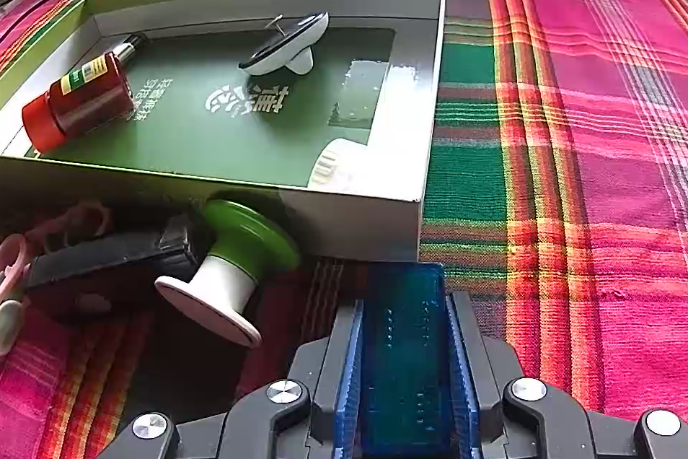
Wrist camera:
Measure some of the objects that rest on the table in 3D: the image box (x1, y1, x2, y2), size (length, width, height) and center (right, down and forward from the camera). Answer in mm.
green and white spool: [155, 200, 300, 348]; [32, 28, 31]; [-30, 16, 124] mm

